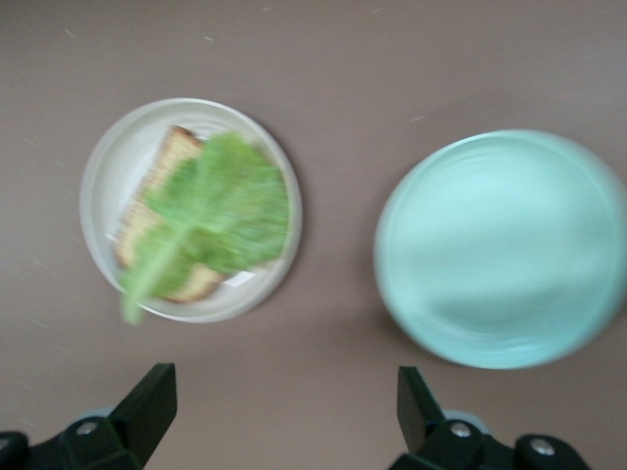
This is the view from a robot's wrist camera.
Input: Is the strip of image to the left of the beige plate @ (120, 161) wider than the strip to its right?
Output: no
Input: Which way should the gripper move sideways to bump into the lettuce leaf, left or right, from the camera's view?
Output: left
